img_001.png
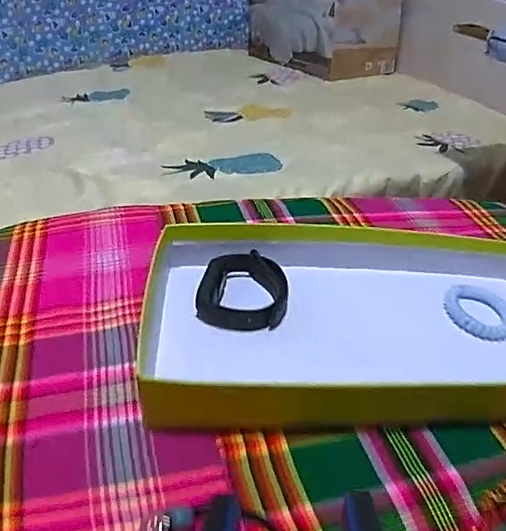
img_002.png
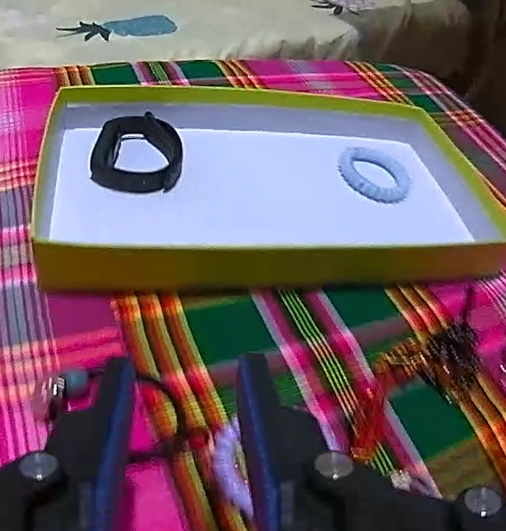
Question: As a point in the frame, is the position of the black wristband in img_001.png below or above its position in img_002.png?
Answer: below

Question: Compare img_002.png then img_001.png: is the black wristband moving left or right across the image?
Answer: right

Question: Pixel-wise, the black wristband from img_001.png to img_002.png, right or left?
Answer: left

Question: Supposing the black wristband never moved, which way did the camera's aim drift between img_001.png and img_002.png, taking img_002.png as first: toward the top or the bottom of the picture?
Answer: the top

